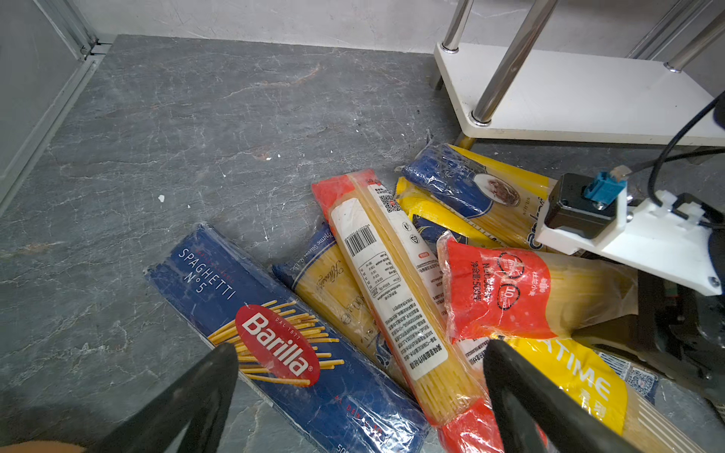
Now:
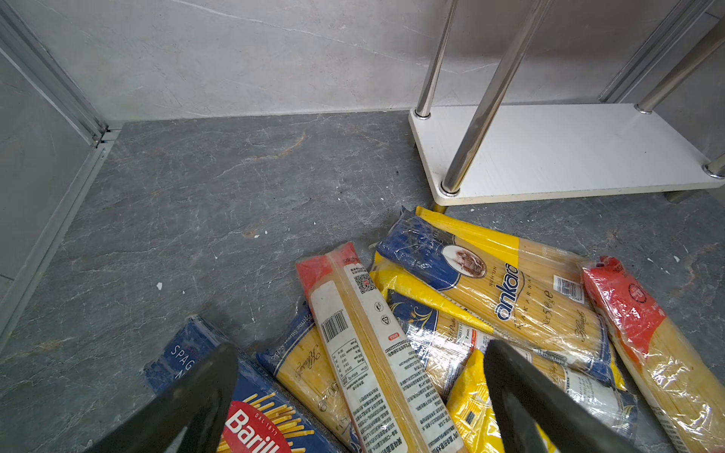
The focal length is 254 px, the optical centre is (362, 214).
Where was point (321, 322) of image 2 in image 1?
[345, 237]
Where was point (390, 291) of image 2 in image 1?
[415, 216]
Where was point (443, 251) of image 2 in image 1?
[475, 179]
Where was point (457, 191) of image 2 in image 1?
[488, 122]
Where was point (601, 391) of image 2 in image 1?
hidden
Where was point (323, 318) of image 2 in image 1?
[347, 233]
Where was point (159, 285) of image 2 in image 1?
[161, 198]
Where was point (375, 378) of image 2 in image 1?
[408, 289]
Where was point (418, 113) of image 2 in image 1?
[446, 46]
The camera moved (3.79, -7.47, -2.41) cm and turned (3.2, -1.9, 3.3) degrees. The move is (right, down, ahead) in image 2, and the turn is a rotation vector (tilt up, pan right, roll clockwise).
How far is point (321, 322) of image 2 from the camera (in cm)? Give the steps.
Same point in image 1: (345, 237)
Lens distortion: small, but non-square pixels can throw off triangulation
Estimated depth: about 27.8 cm
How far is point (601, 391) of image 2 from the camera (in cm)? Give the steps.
Same point in image 1: hidden, so can't triangulate
Estimated depth: about 26.1 cm
